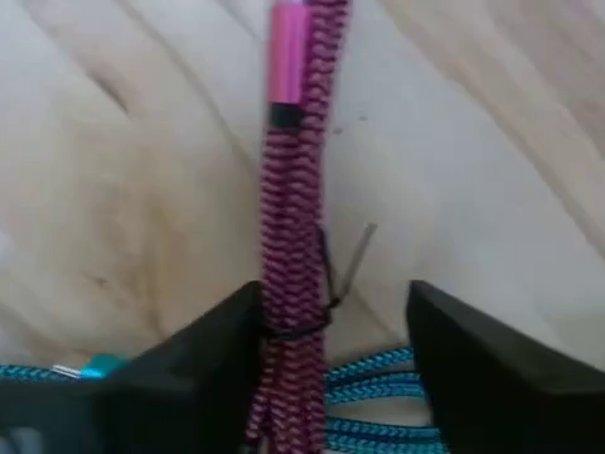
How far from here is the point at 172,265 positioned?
4.41 inches

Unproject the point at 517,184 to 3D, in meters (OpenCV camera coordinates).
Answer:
(0.062, -0.012, 0.118)

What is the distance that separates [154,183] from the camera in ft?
0.357

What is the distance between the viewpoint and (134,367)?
0.200 ft

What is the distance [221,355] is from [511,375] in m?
0.045

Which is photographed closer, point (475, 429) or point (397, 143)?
point (475, 429)

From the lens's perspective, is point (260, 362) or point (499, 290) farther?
point (499, 290)

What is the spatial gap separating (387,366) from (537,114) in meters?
0.085

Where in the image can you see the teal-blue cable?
(374,377)

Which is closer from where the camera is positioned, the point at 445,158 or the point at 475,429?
the point at 475,429

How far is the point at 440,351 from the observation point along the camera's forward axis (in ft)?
0.276

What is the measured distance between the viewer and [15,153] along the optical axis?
10.5cm

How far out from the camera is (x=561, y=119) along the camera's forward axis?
11.7 centimetres

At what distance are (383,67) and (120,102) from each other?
7.1 cm

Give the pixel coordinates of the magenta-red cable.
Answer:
(295, 201)

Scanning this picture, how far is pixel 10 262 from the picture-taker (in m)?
0.108

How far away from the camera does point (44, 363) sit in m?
0.112

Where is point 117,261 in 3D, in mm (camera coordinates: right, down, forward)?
(-51, 10, 111)

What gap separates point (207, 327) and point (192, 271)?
1.59 inches
